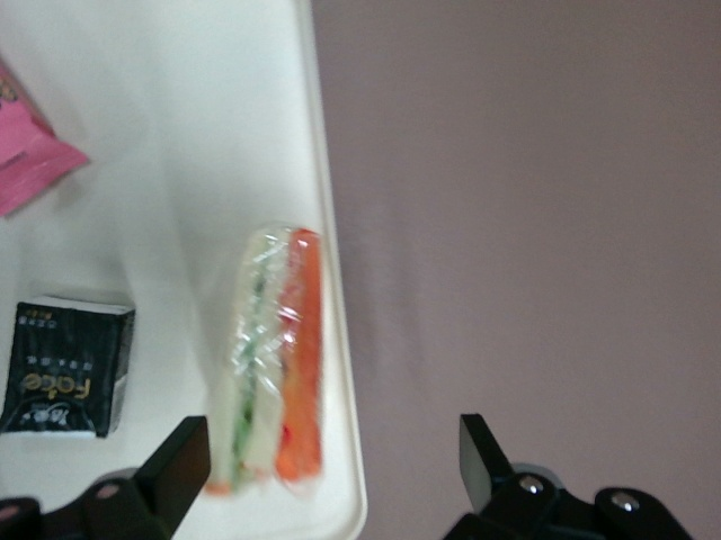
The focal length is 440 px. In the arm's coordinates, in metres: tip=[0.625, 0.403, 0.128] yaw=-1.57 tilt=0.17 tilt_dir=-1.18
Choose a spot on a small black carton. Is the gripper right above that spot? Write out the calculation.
Small black carton: pixel (68, 366)
Where the gripper would land: (322, 347)
Error right in the picture ≈ -0.136 m
Error up in the picture ≈ 0.001 m
Picture right, in the arm's axes = (cos(yaw), sin(yaw)) = (cos(-1.57), sin(-1.57)) = (0.001, -1.000)
Picture up, in the arm's axes = (-sin(yaw), cos(yaw)) = (1.000, 0.001)
Move = error right × picture right + error up × picture up = -0.136 × (0.001, -1.000) + 0.001 × (1.000, 0.001) = (0.001, 0.136) m
Target = tip + move = (0.625, 0.403) + (0.001, 0.136) = (0.626, 0.539) m
Distance to move = √(0.001² + 0.136²) = 0.136 m
Lined up (within 0.02 m)? 0.136 ≥ 0.02, so no
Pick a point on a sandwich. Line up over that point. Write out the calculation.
Sandwich: pixel (276, 360)
Where the gripper would land: (322, 347)
Error right in the picture ≈ -0.027 m
Error up in the picture ≈ -0.003 m
Picture right, in the arm's axes = (cos(yaw), sin(yaw)) = (cos(-1.57), sin(-1.57)) = (0.001, -1.000)
Picture up, in the arm's axes = (-sin(yaw), cos(yaw)) = (1.000, 0.001)
Move = error right × picture right + error up × picture up = -0.027 × (0.001, -1.000) + (-0.003) × (1.000, 0.001) = (-0.003, 0.027) m
Target = tip + move = (0.625, 0.403) + (-0.003, 0.027) = (0.622, 0.430) m
Distance to move = √((-0.003)² + 0.027²) = 0.027 m
Already lined up (within 0.02 m)? 0.027 ≥ 0.02, so no
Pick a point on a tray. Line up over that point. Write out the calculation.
Tray: pixel (169, 146)
Where the gripper would land: (322, 347)
Error right in the picture ≈ -0.086 m
Error up in the picture ≈ 0.122 m
Picture right, in the arm's axes = (cos(yaw), sin(yaw)) = (cos(-1.57), sin(-1.57)) = (0.001, -1.000)
Picture up, in the arm's axes = (-sin(yaw), cos(yaw)) = (1.000, 0.001)
Move = error right × picture right + error up × picture up = -0.086 × (0.001, -1.000) + 0.122 × (1.000, 0.001) = (0.122, 0.086) m
Target = tip + move = (0.625, 0.403) + (0.122, 0.086) = (0.747, 0.489) m
Distance to move = √(0.122² + 0.086²) = 0.149 m
Already lined up (within 0.02 m)? 0.149 ≥ 0.02, so no
